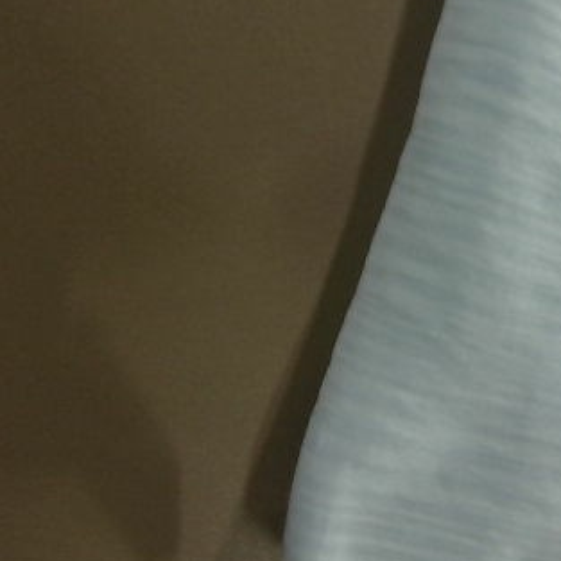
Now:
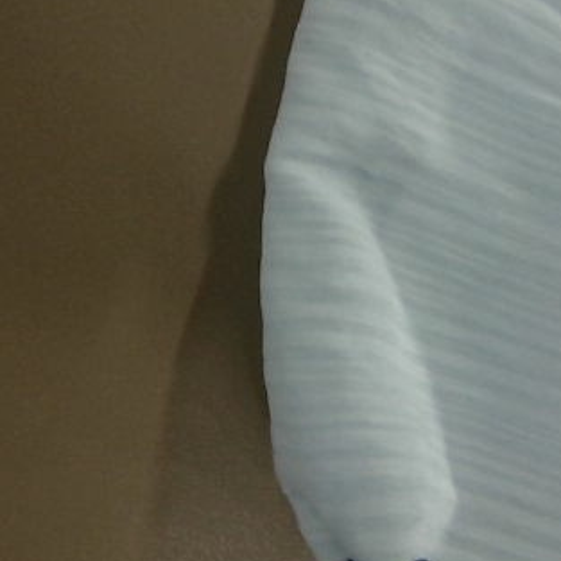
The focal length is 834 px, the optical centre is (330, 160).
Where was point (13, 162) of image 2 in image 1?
[149, 106]
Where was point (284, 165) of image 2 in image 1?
[444, 111]
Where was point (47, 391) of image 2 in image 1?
[186, 364]
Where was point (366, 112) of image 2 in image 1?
[533, 51]
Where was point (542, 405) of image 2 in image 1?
out of view
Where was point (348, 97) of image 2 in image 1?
[514, 35]
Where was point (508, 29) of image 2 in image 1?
out of view
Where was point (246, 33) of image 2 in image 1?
out of view
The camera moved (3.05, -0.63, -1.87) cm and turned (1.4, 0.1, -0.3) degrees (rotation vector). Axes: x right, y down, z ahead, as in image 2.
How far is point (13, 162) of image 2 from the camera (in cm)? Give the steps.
Same point in image 1: (149, 106)
Lens distortion: small
Without the rotation = (149, 106) rotated by (-1.4, -0.1, 0.3) degrees = (148, 125)
Shift in x = 148 - 13 = 135 px
Pixels from centre = 148 - 330 = -182 px
Depth = (focal length * move right - pixels from centre * move ahead) / shift = (834 * 3.05 - (-182) * (-1.87)) / 135 = (2543.7 - 340.34) / 135 = 2203.36 / 135 = 16.3 cm
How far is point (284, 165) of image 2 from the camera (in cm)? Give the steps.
Same point in image 1: (444, 111)
Lens distortion: small
Without the rotation = (444, 111) rotated by (-1.4, -0.1, 0.3) degrees = (443, 132)
Shift in x = 443 - 284 = 159 px
Pixels from centre = 443 - 330 = 113 px
Depth = (focal length * move right - pixels from centre * move ahead) / shift = (834 * 3.05 - 113 * (-1.87)) / 159 = (2543.7 - (-211.31)) / 159 = 2755.01 / 159 = 17.3 cm
